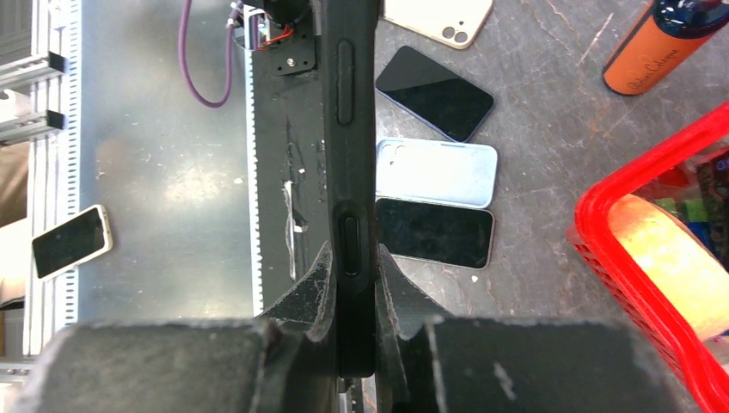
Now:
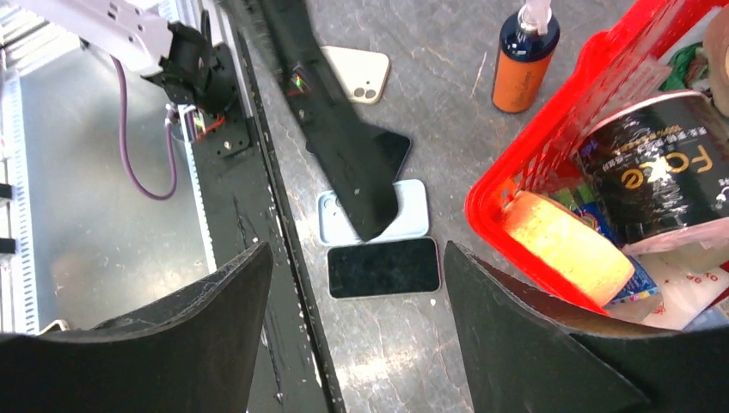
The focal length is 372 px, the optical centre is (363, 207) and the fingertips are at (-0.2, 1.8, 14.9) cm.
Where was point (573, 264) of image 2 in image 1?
[681, 295]
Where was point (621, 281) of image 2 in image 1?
[726, 325]
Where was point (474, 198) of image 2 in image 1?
[595, 200]
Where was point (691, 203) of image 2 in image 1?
out of view
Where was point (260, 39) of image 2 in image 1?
out of view
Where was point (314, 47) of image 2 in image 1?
out of view
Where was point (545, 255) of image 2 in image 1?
[653, 276]
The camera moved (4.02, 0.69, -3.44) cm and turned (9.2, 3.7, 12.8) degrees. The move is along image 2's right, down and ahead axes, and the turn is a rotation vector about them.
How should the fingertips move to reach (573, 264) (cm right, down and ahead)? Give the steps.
Match in image 1: (681, 295)
Lens distortion: small
Corrected for the turn = (681, 295) rotated by (-9.2, -3.7, -12.8) degrees = (669, 283)
Disparity in x = 669 - 573 = 96 px
Pixels from centre = 669 - 363 = 306 px
Depth = (focal length · move right - pixels from centre · move ahead) / disparity = (372 · 4.02 - 306 · (-3.44)) / 96 = (1495.44 - (-1052.64)) / 96 = 2548.08 / 96 = 26.5 cm
Right of the camera ≈ 15.1 cm
Down from the camera ≈ 4.1 cm
Offset = (right, down, depth) - fingertips = (15.1, 4.1, 26.5) - (-0.2, 1.8, 14.9) = (15.3, 2.3, 11.6) cm
Is that point where the fingertips would close? no
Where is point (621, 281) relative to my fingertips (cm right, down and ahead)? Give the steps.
Match in image 1: (726, 325)
Lens distortion: small
Corrected for the turn = (726, 325) rotated by (-9.2, -3.7, -12.8) degrees = (720, 302)
Disparity in x = 720 - 621 = 99 px
Pixels from centre = 720 - 363 = 357 px
Depth = (focal length · move right - pixels from centre · move ahead) / disparity = (372 · 4.02 - 357 · (-3.44)) / 99 = (1495.44 - (-1228.08)) / 99 = 2723.52 / 99 = 27.5 cm
Right of the camera ≈ 19.3 cm
Down from the camera ≈ 5.6 cm
Offset = (right, down, depth) - fingertips = (19.3, 5.6, 27.5) - (-0.2, 1.8, 14.9) = (19.5, 3.8, 12.6) cm
Is that point where the fingertips would close? no
